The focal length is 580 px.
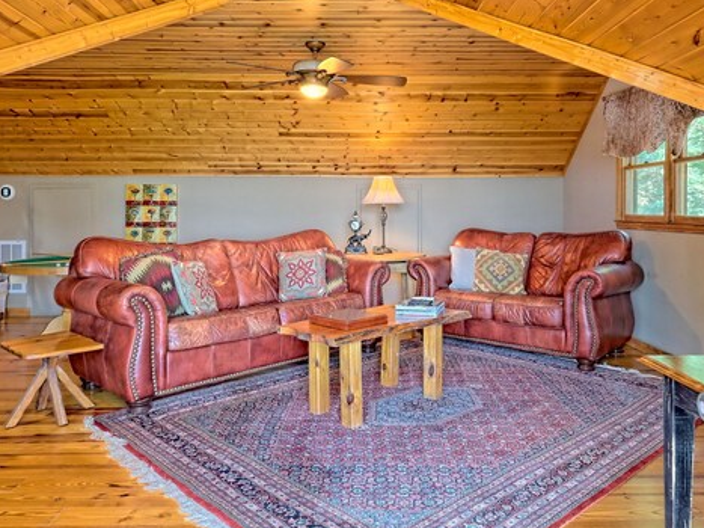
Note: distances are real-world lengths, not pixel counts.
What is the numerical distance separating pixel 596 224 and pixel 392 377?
9.32 ft

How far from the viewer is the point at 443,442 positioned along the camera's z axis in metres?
2.84

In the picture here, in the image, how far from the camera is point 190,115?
5.47 m

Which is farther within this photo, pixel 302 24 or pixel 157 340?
pixel 302 24

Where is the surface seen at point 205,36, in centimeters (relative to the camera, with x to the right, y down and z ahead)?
(-108, -169, 430)

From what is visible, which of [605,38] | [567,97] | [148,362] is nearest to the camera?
[605,38]

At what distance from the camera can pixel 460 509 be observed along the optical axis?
2224 mm

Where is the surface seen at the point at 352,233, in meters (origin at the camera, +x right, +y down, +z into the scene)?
(0.00, -0.34, 6.30)

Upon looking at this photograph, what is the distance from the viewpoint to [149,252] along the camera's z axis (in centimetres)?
398

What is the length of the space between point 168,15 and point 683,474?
3296 millimetres

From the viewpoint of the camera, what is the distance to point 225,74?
196 inches

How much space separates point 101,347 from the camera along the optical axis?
3413mm

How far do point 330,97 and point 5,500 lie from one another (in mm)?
2896

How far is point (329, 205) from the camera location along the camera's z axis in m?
6.31

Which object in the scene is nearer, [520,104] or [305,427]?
[305,427]

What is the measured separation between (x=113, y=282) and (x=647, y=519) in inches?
119

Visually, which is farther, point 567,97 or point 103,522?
point 567,97

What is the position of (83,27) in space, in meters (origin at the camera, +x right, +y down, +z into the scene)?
(-1.42, -1.25, 3.10)

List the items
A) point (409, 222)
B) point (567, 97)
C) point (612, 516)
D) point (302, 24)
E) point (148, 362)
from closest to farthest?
1. point (612, 516)
2. point (148, 362)
3. point (302, 24)
4. point (567, 97)
5. point (409, 222)

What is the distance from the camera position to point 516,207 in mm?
6256

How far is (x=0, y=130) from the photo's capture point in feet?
19.0

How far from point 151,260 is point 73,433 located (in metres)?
1.19

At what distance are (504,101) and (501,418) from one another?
315 centimetres
